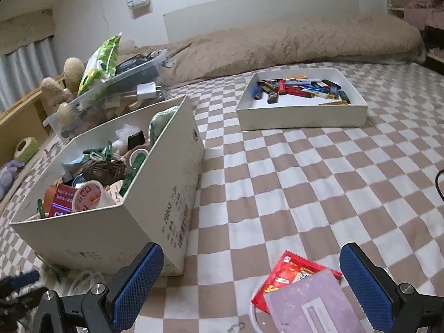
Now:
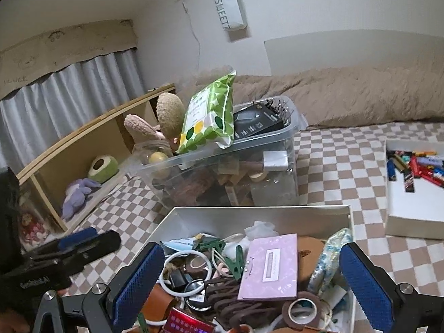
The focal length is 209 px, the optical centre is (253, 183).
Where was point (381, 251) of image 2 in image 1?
[235, 140]
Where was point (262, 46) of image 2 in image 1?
[162, 19]
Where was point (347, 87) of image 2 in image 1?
[231, 42]
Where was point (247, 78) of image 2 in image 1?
[146, 48]
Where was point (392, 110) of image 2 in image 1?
[271, 54]
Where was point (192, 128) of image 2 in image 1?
[86, 76]
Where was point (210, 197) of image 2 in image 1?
hidden
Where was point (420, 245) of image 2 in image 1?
[275, 132]
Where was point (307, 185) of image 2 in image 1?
hidden
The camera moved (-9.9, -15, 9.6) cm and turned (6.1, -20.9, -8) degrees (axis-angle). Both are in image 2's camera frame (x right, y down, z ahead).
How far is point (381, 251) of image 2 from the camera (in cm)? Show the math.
In image 1: (235, 140)
Lens distortion: too large to triangulate
Depth by eye ≈ 29.2 cm
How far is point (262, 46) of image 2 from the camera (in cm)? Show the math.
In image 1: (162, 19)
Lens distortion: too large to triangulate
Depth by eye ≈ 92.2 cm
